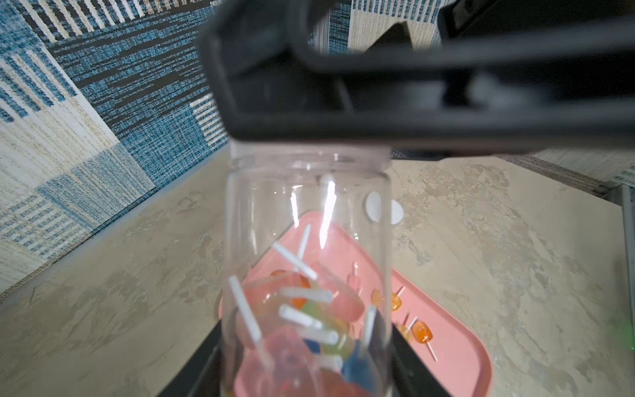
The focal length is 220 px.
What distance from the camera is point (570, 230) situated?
37.0 cm

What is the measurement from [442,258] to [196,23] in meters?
0.570

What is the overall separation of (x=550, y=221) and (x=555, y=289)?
0.124m

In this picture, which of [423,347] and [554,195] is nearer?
[423,347]

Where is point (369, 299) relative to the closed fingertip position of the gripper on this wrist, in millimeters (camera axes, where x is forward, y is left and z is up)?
(178, -77, -74)

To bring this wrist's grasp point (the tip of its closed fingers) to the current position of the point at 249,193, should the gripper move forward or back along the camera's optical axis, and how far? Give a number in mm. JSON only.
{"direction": "back", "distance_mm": 29}

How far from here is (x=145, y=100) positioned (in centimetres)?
39.8

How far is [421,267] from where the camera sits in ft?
1.124

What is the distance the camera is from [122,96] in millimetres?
371

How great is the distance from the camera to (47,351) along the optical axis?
0.970 feet

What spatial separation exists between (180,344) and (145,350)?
47 millimetres

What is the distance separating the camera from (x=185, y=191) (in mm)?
457

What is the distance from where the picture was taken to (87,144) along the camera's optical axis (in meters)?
0.363

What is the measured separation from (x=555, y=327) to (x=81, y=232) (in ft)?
2.473

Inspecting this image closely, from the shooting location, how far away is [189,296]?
0.331 metres

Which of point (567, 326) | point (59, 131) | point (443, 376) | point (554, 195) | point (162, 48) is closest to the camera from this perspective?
point (443, 376)

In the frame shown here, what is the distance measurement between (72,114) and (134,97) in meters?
0.086

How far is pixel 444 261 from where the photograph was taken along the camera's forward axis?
0.346 metres

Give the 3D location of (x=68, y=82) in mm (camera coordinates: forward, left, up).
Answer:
(317, 341, 147)

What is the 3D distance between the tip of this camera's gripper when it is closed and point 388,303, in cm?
22.2

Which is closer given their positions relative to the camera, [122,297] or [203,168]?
[122,297]

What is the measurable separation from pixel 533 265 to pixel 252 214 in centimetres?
46.2

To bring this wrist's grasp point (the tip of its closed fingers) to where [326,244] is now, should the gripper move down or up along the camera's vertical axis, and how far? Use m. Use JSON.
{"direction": "up", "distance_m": 0.036}

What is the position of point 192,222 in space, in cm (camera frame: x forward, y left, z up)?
(41.0, 21.0, -5.2)

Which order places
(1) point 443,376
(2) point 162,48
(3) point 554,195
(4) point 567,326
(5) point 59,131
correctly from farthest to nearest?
1. (3) point 554,195
2. (2) point 162,48
3. (5) point 59,131
4. (4) point 567,326
5. (1) point 443,376

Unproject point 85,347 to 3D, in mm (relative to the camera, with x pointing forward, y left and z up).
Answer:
(297, 296, -195)

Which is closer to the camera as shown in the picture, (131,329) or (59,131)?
(131,329)
